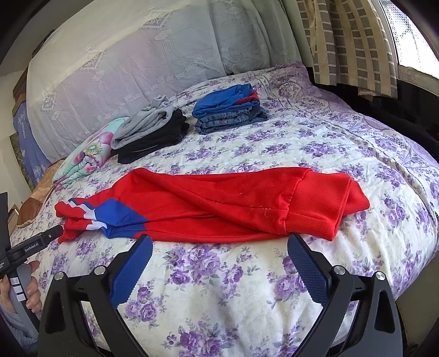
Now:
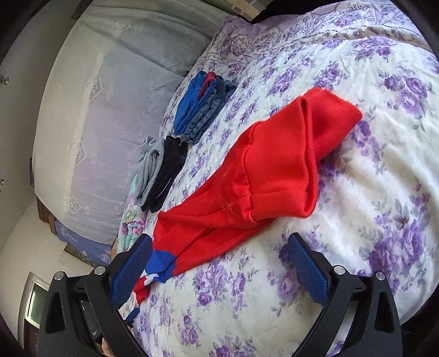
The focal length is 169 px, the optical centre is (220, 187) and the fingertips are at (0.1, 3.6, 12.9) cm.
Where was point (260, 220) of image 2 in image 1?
[289, 231]
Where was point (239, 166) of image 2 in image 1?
[291, 188]
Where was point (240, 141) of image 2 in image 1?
[291, 172]
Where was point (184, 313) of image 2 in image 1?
[141, 284]
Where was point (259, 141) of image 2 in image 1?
[312, 183]
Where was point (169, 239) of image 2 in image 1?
[142, 200]
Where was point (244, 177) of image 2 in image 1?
[289, 197]
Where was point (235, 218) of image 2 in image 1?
[264, 220]
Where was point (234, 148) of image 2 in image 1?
[280, 171]
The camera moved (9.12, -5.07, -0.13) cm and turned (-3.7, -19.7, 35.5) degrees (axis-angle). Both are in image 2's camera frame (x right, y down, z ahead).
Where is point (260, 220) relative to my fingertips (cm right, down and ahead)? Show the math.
In image 1: (289, 231)
Lens distortion: too large to triangulate
Estimated depth ≈ 11.9 cm
Right of the camera = (x - centre x) × depth / focal length = (260 - 220) × 11.9 / 169 = 2.8 cm
Down from the camera = (y - centre y) × depth / focal length = (220 - 187) × 11.9 / 169 = 2.3 cm
Offset = (right, down, depth) - fingertips = (2.8, 2.3, 11.9) - (0.1, 3.6, 12.9) = (2.7, -1.3, -1.0) cm
Would the fingertips close on that exact spot? maybe
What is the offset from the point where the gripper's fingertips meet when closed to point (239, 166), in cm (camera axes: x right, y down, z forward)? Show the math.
In image 1: (291, 188)
Lens distortion: small
Corrected for the turn = (291, 188) rotated by (3.7, 19.7, -35.5) degrees = (351, 104)
Disparity in x = 351 - 239 = 112 px
Pixels from centre = 351 - 220 = 131 px
Depth = (focal length × move right - pixels from centre × move ahead) / disparity = (169 × 9.12 - 131 × (-0.13)) / 112 = (1541.28 - (-17.03)) / 112 = 1558.31 / 112 = 13.9 cm
Right of the camera = (x - centre x) × depth / focal length = (239 - 220) × 13.9 / 169 = 1.6 cm
Down from the camera = (y - centre y) × depth / focal length = (166 - 187) × 13.9 / 169 = -1.7 cm
Offset = (right, down, depth) - fingertips = (1.6, -1.7, 13.9) - (0.1, 3.6, 12.9) = (1.5, -5.3, 1.0) cm
Would the fingertips close on that exact spot? no
